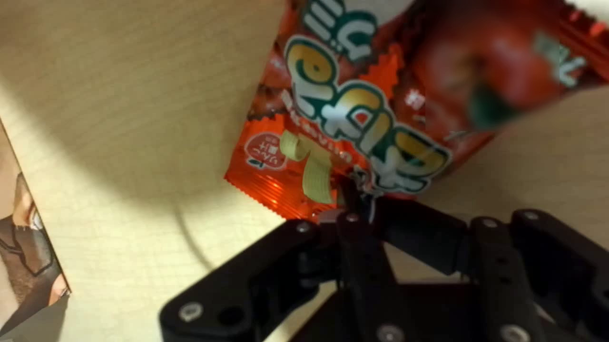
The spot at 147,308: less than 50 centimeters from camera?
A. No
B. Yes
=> B. Yes
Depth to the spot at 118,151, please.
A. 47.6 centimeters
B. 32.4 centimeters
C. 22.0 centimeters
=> C. 22.0 centimeters
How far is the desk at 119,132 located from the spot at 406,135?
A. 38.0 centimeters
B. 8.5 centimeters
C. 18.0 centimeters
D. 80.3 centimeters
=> C. 18.0 centimeters
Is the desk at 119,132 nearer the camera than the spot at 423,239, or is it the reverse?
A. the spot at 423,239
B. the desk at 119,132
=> A. the spot at 423,239
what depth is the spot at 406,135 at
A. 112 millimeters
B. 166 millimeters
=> A. 112 millimeters
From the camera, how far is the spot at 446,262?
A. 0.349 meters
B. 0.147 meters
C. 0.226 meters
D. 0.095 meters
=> D. 0.095 meters
